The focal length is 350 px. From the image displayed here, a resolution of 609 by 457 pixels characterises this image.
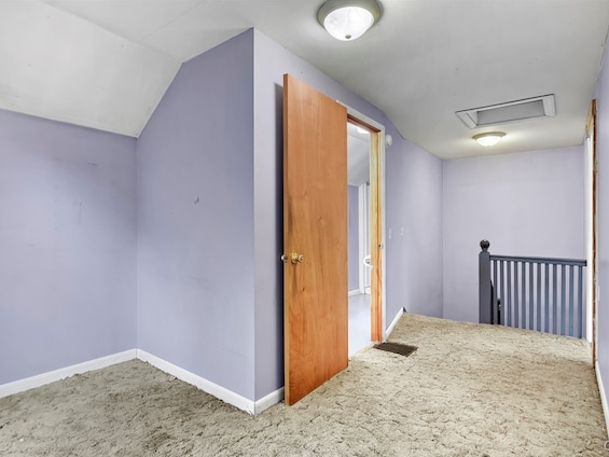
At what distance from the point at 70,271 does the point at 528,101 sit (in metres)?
4.10

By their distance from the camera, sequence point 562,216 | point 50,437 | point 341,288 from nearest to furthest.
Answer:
point 50,437 → point 341,288 → point 562,216

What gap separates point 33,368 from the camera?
2369mm

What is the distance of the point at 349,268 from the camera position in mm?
5862

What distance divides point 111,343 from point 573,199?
5.87m

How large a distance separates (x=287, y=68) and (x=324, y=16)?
49cm

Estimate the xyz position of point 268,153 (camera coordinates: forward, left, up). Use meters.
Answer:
(2.16, 0.22, 0.46)

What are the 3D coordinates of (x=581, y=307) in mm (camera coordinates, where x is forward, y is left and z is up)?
(3525, -2786, -797)

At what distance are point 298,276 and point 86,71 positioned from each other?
194 cm

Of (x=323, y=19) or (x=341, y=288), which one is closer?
(x=323, y=19)

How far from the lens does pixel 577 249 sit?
4916 millimetres

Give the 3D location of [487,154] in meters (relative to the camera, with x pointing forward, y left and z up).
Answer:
(5.46, -2.86, 1.15)

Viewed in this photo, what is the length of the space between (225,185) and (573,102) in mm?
3212

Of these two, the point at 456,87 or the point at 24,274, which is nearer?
the point at 24,274

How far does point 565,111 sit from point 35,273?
474cm

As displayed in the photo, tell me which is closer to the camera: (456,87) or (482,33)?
(482,33)

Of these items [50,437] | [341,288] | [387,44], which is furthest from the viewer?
[341,288]

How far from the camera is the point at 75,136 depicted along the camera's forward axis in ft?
8.48

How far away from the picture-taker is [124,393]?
7.52 feet

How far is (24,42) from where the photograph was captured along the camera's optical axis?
2004 mm

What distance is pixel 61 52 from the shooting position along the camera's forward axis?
7.01ft

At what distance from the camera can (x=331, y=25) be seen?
74.0 inches

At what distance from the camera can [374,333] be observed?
332 cm
